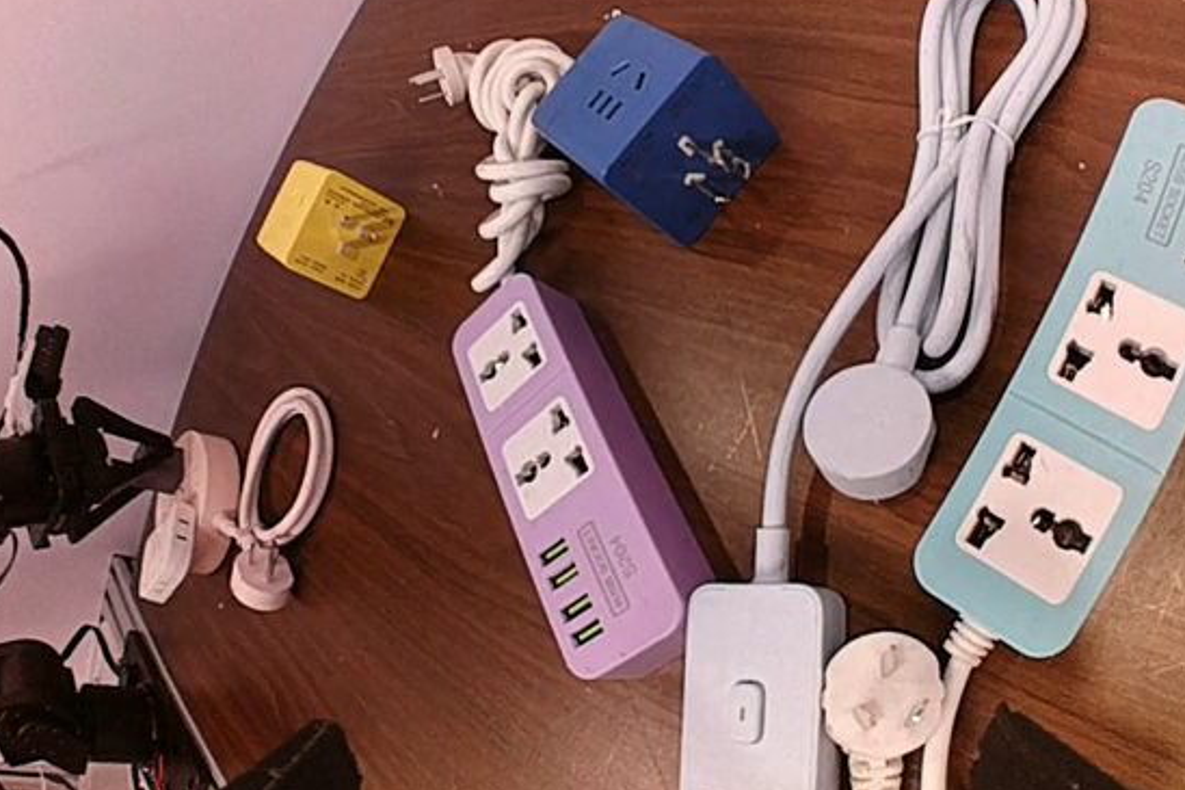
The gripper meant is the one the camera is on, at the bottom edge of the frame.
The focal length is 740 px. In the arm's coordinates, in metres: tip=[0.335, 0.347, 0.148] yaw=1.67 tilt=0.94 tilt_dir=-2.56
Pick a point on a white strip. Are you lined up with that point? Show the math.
White strip: at (764, 754)
Where the gripper would land if lowered vertically: (884, 710)
Offset right in the picture ≈ -0.036 m
Offset up in the picture ≈ -0.011 m
Picture right, in the arm's axes = (cos(yaw), sin(yaw)) = (cos(1.67), sin(1.67)) = (-0.099, 0.995)
Picture up, in the arm's axes = (-sin(yaw), cos(yaw)) = (-0.995, -0.099)
Move = offset right * picture right + offset up * picture up = -0.036 * (-0.099, 0.995) + (-0.011) * (-0.995, -0.099) = (0.015, -0.035) m
Goal = tip + move = (0.335, 0.347) + (0.015, -0.035) = (0.350, 0.312) m
Length of the move = sqrt(0.015^2 + (-0.035)^2) = 0.038 m
Lined up (within 0.02 m)? 0.038 >= 0.02, so no
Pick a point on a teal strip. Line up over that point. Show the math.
Teal strip: at (1099, 375)
Where the gripper would land if lowered vertically: (884, 710)
Offset right in the picture ≈ 0.069 m
Offset up in the picture ≈ 0.078 m
Picture right, in the arm's axes = (cos(yaw), sin(yaw)) = (cos(1.67), sin(1.67)) = (-0.099, 0.995)
Picture up, in the arm's axes = (-sin(yaw), cos(yaw)) = (-0.995, -0.099)
Move = offset right * picture right + offset up * picture up = 0.069 * (-0.099, 0.995) + 0.078 * (-0.995, -0.099) = (-0.084, 0.061) m
Goal = tip + move = (0.335, 0.347) + (-0.084, 0.061) = (0.251, 0.408) m
Length of the move = sqrt((-0.084)^2 + 0.061^2) = 0.104 m
Lined up to begin with (within 0.02 m)? 0.104 >= 0.02, so no
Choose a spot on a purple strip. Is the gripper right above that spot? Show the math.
Purple strip: at (569, 483)
Where the gripper would land if lowered vertically: (884, 710)
Offset right in the picture ≈ -0.101 m
Offset up in the picture ≈ 0.077 m
Picture right, in the arm's axes = (cos(yaw), sin(yaw)) = (cos(1.67), sin(1.67)) = (-0.099, 0.995)
Picture up, in the arm's axes = (-sin(yaw), cos(yaw)) = (-0.995, -0.099)
Move = offset right * picture right + offset up * picture up = -0.101 * (-0.099, 0.995) + 0.077 * (-0.995, -0.099) = (-0.067, -0.108) m
Goal = tip + move = (0.335, 0.347) + (-0.067, -0.108) = (0.268, 0.239) m
Length of the move = sqrt((-0.067)^2 + (-0.108)^2) = 0.127 m
Lined up (within 0.02 m)? 0.127 >= 0.02, so no
